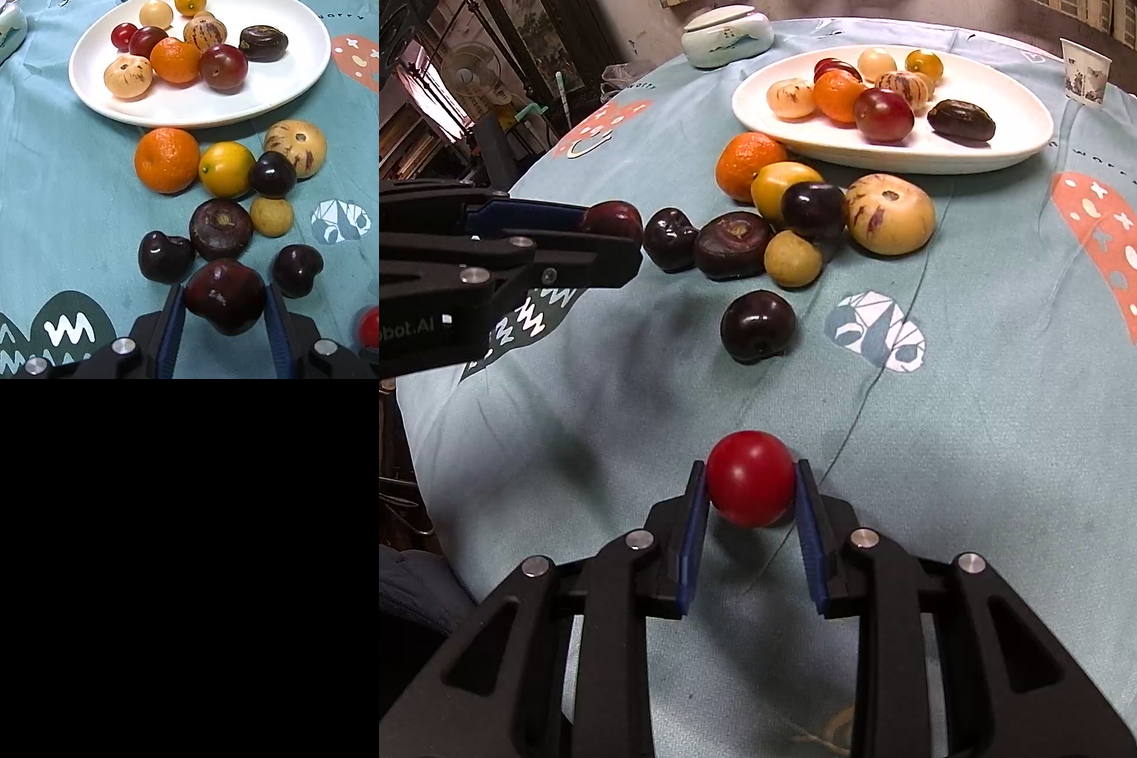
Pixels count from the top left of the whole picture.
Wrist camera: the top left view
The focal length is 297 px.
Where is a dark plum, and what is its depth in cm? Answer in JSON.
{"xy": [224, 303], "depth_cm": 10.8}
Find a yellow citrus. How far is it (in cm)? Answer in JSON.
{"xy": [225, 168], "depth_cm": 18.2}
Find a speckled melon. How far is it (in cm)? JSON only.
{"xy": [296, 147], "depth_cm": 19.0}
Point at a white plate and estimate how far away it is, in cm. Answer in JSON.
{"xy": [300, 69], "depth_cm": 24.4}
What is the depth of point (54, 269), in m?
0.19
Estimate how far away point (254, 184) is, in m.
0.18
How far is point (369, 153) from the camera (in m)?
0.22
